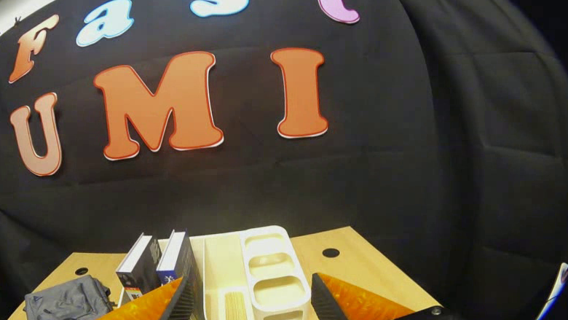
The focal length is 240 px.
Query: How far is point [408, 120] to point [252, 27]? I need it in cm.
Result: 66.2 centimeters
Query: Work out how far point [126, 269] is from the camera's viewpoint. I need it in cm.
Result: 26.7 centimeters
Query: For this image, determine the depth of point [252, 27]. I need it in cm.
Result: 63.7 centimeters
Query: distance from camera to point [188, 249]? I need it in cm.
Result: 40.4 centimeters
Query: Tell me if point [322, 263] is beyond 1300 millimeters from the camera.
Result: nope
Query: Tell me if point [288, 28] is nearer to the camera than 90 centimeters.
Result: yep
